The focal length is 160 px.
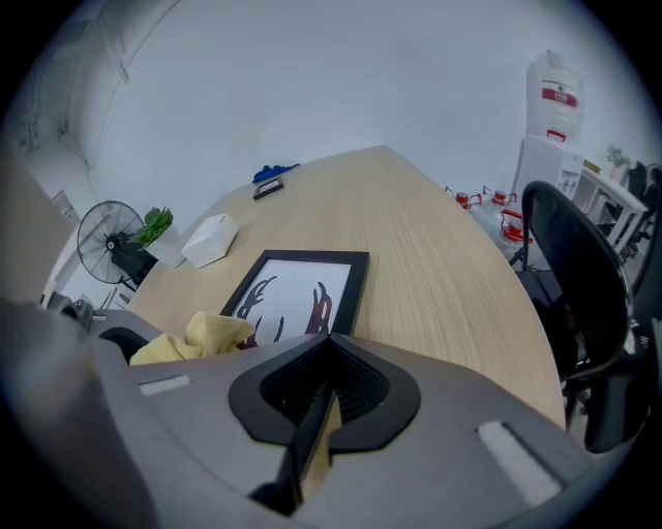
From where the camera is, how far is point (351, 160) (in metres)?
0.524

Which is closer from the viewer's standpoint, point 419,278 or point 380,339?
point 380,339

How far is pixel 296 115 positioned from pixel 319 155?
8.86 inches

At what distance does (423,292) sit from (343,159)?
0.608 meters

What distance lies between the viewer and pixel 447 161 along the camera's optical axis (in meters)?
0.617

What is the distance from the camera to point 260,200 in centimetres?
46.8

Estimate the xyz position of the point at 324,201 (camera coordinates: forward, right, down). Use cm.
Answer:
(31.5, -1.5, -11.9)

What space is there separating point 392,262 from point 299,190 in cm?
36.0

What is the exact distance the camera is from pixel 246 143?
656 millimetres

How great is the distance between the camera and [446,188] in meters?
0.685

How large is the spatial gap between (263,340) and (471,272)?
21.1cm

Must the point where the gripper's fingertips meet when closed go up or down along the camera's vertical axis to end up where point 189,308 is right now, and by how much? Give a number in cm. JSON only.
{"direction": "down", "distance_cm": 3.1}

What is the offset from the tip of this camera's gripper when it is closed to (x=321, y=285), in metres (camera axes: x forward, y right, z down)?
(0.050, -0.003, -0.026)

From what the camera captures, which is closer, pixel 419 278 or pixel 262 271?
pixel 419 278

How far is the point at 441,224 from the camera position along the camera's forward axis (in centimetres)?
17.9

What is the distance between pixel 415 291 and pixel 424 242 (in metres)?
0.070

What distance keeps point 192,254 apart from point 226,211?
0.368m

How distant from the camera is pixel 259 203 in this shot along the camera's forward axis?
0.458 meters

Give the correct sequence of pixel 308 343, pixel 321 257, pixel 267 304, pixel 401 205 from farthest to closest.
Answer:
1. pixel 401 205
2. pixel 321 257
3. pixel 267 304
4. pixel 308 343

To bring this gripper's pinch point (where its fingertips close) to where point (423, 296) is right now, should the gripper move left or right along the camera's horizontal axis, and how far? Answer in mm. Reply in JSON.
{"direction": "right", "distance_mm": 90}

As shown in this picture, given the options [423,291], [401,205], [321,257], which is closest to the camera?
[423,291]

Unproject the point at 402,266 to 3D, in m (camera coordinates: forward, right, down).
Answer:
(0.155, 0.075, 0.008)

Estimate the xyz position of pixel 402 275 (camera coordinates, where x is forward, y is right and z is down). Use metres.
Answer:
(0.148, 0.072, 0.017)

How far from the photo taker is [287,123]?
59.1 cm

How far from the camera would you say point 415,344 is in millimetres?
102

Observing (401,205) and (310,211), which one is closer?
(401,205)

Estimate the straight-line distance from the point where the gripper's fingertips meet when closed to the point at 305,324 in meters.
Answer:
0.029
